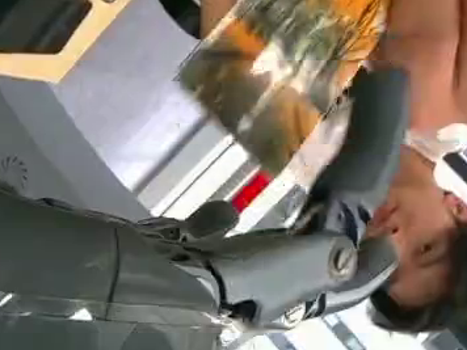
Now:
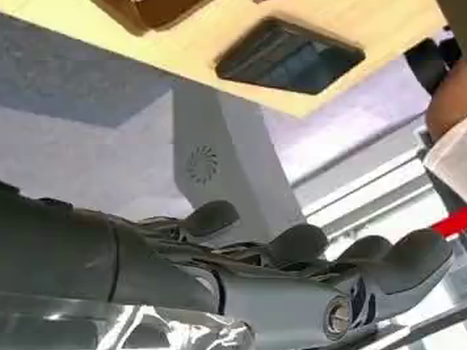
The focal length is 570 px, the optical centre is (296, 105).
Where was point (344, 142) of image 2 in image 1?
[180, 125]
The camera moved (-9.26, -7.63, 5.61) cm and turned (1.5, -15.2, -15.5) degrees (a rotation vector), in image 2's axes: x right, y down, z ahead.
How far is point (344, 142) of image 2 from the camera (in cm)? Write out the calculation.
Match in image 1: (180, 125)
Lens distortion: small
Corrected for the turn = (180, 125) rotated by (-1.5, 15.2, 15.5) degrees = (328, 128)
Parallax in x = 328 − 344 = -16 px
Pixels from centre = 328 − 296 = 32 px
Depth = (focal length × move right − pixels from centre × move ahead) / parallax = (570 × (-9.26) − 32 × 5.61) / (-16) = (-5278.2 − 179.52) / (-16) = -5457.72 / (-16) = 341.1 cm
